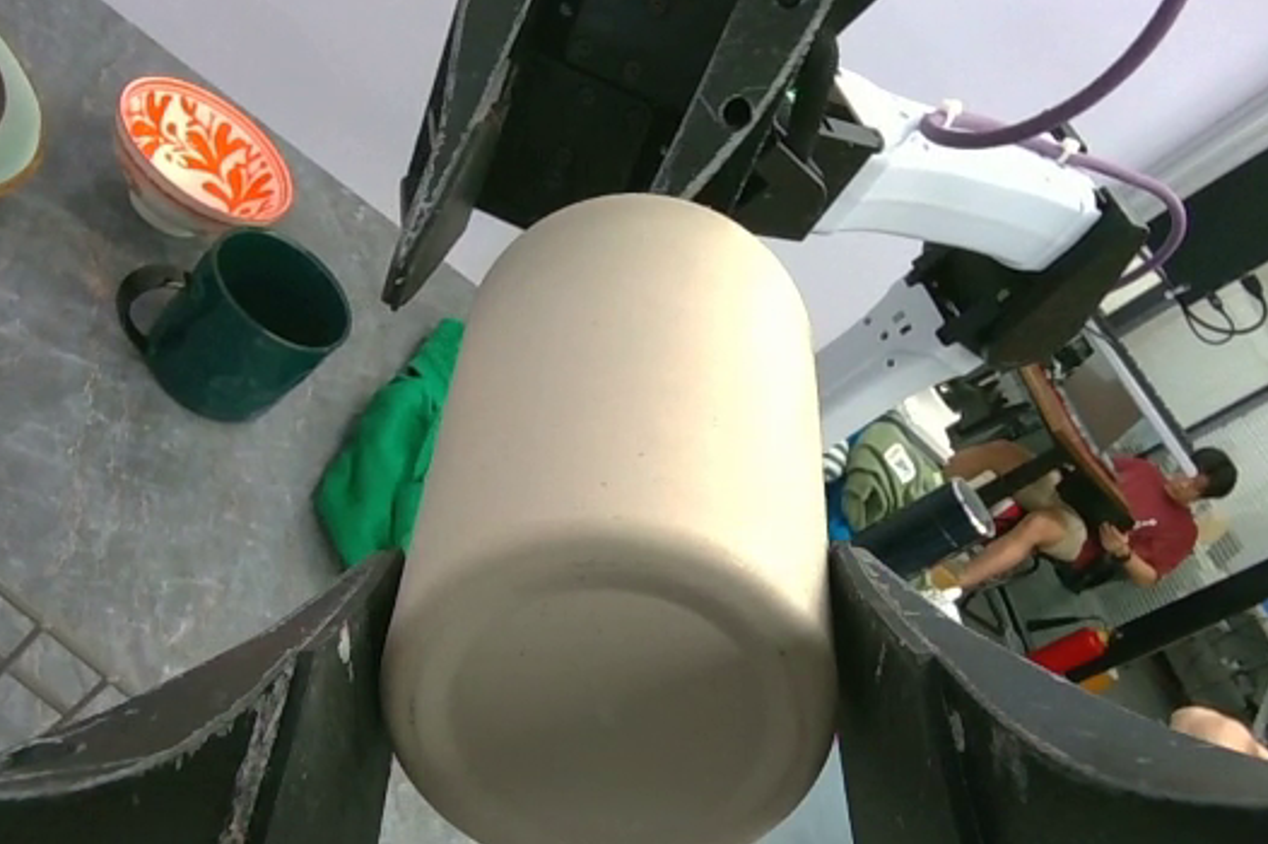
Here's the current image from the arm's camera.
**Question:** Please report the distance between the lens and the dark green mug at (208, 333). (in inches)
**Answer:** The camera sees the dark green mug at (208, 333) at a depth of 20.3in.

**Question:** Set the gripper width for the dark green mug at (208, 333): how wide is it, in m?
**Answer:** From the image, the width of the dark green mug at (208, 333) is estimated at 0.116m.

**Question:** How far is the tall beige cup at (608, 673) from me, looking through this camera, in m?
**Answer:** In this image, the depth of the tall beige cup at (608, 673) is roughly 0.116m.

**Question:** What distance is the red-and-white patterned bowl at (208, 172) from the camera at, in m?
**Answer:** Relative to the camera, the red-and-white patterned bowl at (208, 172) sits at a depth of 0.643m.

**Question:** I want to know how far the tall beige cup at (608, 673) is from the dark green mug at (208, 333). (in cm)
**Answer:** As the crow flies, the tall beige cup at (608, 673) to the dark green mug at (208, 333) is 46.9cm.

